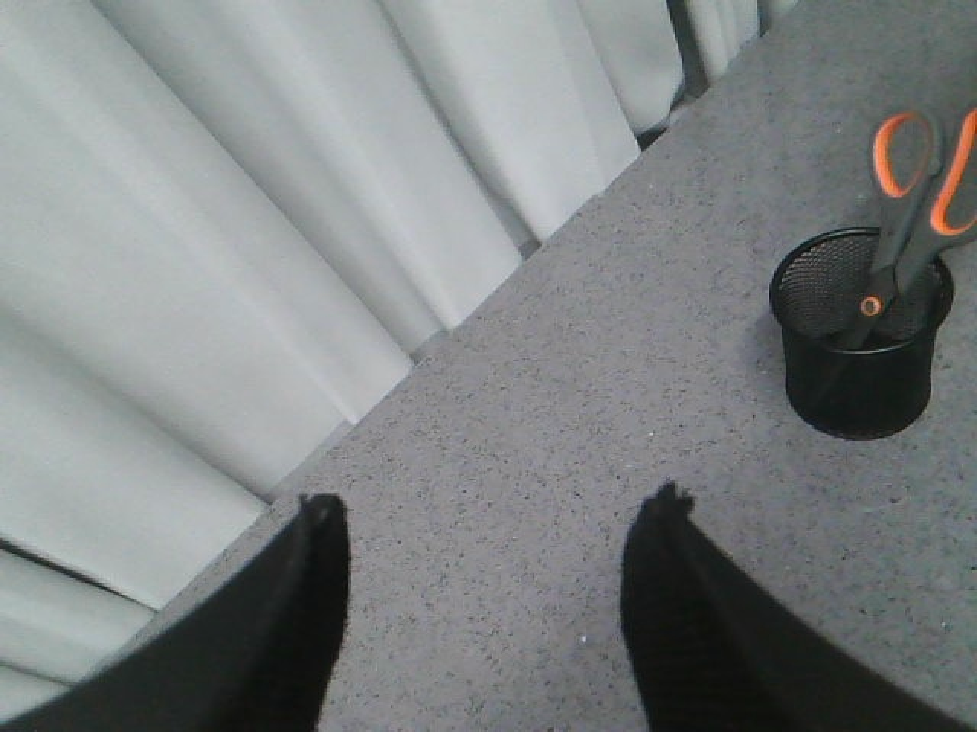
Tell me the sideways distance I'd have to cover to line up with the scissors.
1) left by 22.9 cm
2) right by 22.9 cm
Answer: 2) right by 22.9 cm
